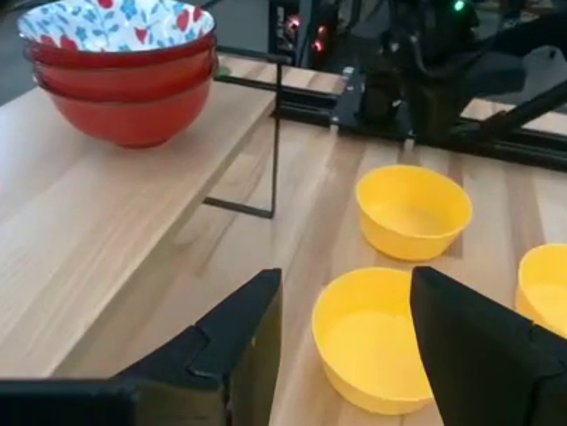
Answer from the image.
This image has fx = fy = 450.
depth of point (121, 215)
roughly 0.275 meters
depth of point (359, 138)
roughly 0.655 meters
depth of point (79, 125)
roughly 0.298 meters
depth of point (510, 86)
roughly 0.360 meters
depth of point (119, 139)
roughly 0.304 meters
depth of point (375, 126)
roughly 0.638 meters
